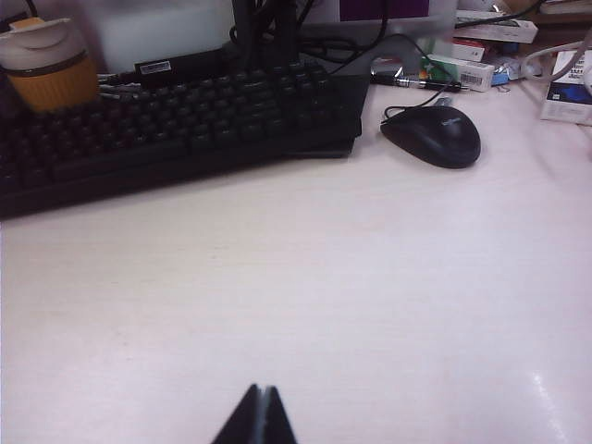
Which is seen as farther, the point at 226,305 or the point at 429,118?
the point at 429,118

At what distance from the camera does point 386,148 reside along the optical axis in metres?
0.428

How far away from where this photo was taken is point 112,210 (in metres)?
0.377

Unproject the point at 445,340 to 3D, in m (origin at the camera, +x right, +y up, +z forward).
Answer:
(0.081, -0.068, 0.243)

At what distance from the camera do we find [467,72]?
0.519 metres

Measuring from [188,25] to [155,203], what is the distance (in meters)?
0.323

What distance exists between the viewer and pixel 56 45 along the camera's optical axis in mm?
427

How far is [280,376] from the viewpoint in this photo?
9.19 inches

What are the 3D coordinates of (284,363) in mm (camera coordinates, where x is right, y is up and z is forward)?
(-11, -80, 239)

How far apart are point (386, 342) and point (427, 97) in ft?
1.218

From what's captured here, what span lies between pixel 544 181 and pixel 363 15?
31.5 centimetres

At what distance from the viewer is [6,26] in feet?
1.518

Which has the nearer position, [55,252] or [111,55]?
[55,252]

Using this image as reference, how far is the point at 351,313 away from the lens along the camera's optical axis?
0.866 ft

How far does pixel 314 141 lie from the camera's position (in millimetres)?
402

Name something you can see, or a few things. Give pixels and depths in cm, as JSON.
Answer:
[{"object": "orange cup", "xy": [49, 62], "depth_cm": 42.7}, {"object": "black keyboard", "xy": [167, 119], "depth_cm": 41.5}]

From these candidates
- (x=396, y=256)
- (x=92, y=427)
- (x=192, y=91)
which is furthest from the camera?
(x=192, y=91)

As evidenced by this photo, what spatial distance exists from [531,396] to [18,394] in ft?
0.912
